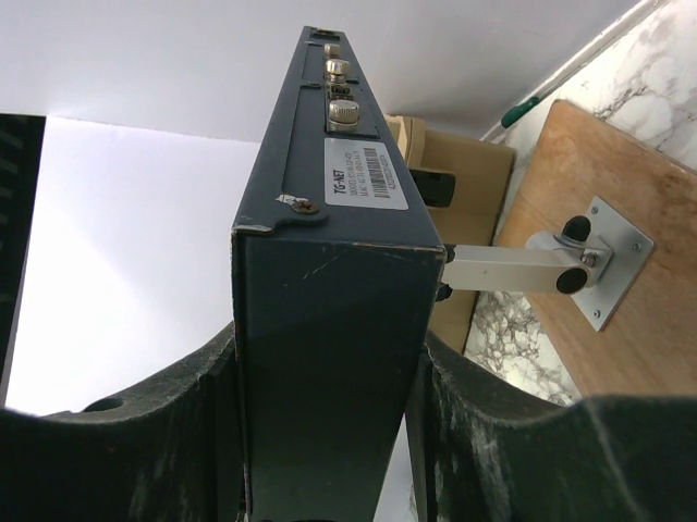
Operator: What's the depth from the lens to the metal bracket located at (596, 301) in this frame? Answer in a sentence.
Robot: The metal bracket located at (596, 301) sits about 414 millimeters away.
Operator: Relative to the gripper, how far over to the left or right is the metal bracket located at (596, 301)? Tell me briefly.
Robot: About 246 millimeters right, I think.
